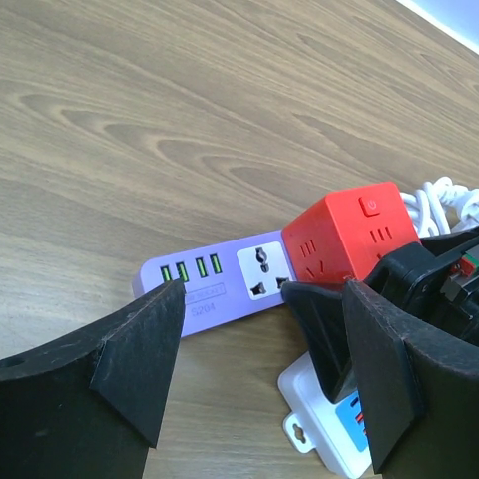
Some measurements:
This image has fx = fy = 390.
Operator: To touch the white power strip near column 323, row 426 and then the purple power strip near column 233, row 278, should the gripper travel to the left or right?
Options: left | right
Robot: left
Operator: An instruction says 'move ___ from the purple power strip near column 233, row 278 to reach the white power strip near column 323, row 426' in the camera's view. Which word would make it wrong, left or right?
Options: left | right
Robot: left
